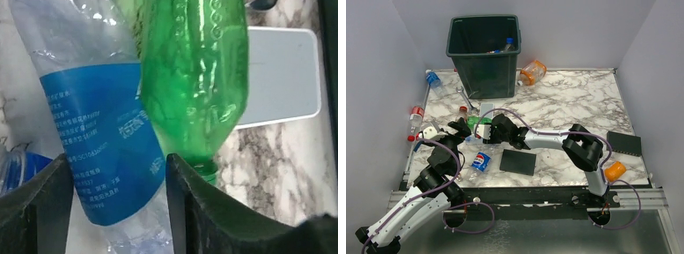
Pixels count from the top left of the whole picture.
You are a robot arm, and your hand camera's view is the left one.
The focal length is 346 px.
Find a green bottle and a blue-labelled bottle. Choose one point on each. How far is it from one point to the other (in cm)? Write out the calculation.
Green bottle: at (196, 34), depth ~ 17.8 cm
Blue-labelled bottle: at (99, 131), depth ~ 13.6 cm
Difference in the image plane ~ 6.6 cm
Depth difference = 17.8 - 13.6 = 4.2 cm
Total distance = sqrt(difference in the image plane**2 + depth difference**2) = sqrt(6.6**2 + 4.2**2) = 7.8 cm
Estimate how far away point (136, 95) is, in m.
0.151
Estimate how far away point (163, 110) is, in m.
0.185
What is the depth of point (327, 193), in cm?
31.6
